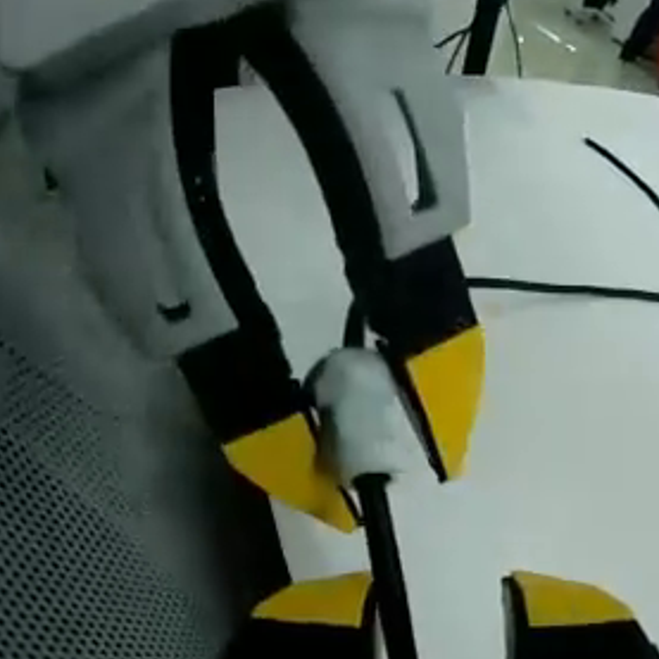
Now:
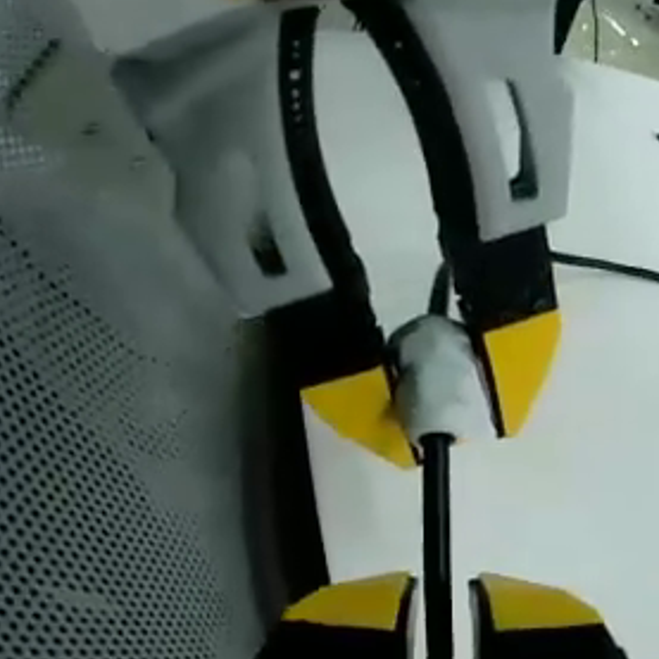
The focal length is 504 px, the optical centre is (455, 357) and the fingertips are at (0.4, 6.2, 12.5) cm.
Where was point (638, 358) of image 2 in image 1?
[584, 368]
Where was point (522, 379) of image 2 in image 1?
[454, 409]
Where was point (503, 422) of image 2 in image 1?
[441, 460]
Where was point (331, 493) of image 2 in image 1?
[292, 542]
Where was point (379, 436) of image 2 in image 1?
[313, 493]
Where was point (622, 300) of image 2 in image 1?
[563, 315]
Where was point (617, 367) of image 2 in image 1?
[563, 381]
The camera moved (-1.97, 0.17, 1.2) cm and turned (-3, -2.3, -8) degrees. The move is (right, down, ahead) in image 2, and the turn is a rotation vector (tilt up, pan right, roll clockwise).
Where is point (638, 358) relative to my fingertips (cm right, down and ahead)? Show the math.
Same point in image 1: (584, 368)
Lens distortion: too large to triangulate
Depth by eye ≈ 29.4 cm
Right of the camera ≈ 11.2 cm
Down from the camera ≈ 0.0 cm
From the fingertips = (right, down, depth) - fingertips = (11.2, 0.0, 29.4) - (0.4, 6.2, 12.5) = (10.8, -6.2, 16.9) cm
Between the fingers? no
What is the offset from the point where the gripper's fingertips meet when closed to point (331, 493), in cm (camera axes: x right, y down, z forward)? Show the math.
Same point in image 1: (292, 542)
Lens distortion: too large to triangulate
Depth by eye ≈ 20.8 cm
Right of the camera ≈ -5.3 cm
Down from the camera ≈ 5.9 cm
From the fingertips = (right, down, depth) - fingertips = (-5.3, 5.9, 20.8) - (0.4, 6.2, 12.5) = (-5.7, -0.3, 8.3) cm
Between the fingers? no
